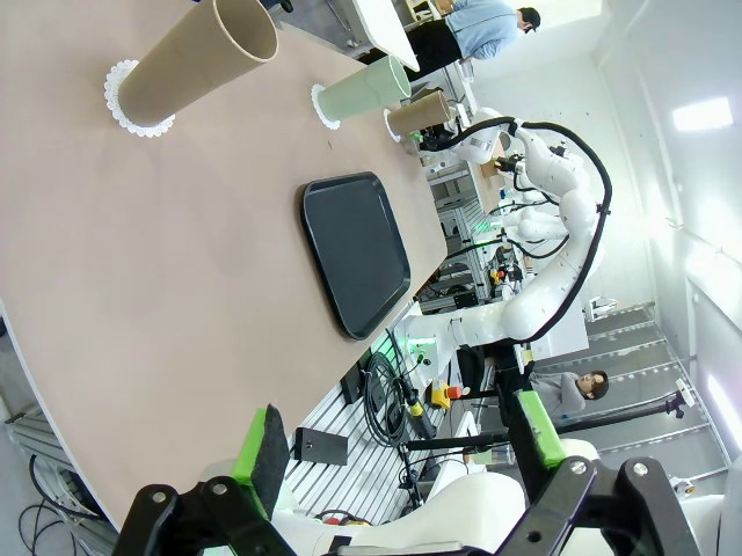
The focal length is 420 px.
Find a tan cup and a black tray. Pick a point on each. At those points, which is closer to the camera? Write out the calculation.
Tan cup: pixel (223, 39), depth ~ 27.7 cm
Black tray: pixel (346, 211), depth ~ 73.3 cm
Depths: 27.7 < 73.3
Closer: tan cup
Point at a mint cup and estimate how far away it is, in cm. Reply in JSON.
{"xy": [377, 86], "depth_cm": 67.2}
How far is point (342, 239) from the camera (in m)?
0.699
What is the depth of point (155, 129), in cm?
38.5
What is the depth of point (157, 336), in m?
0.348
